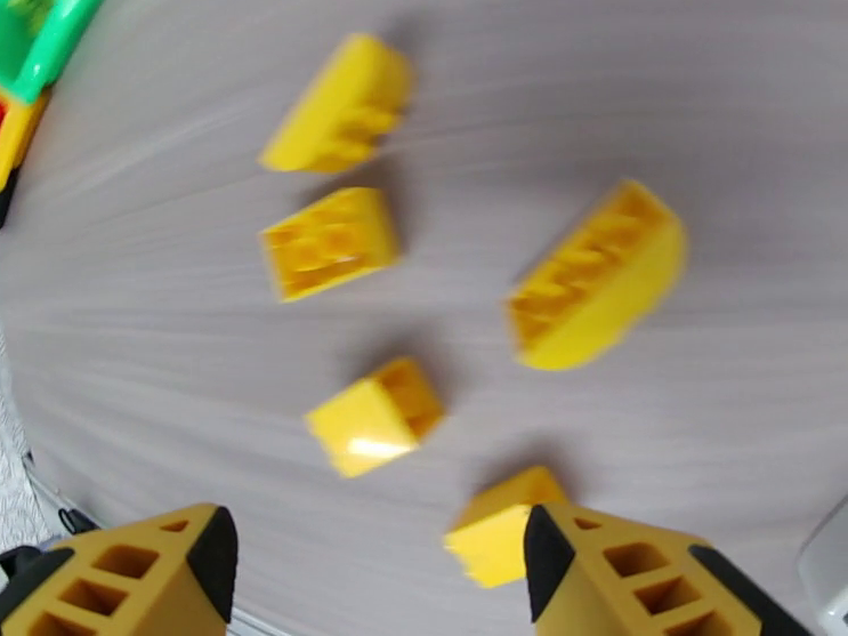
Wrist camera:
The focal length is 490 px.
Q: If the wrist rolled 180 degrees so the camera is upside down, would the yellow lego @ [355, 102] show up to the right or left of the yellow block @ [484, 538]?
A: Right.
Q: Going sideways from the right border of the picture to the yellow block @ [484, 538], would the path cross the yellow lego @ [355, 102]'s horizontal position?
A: No.
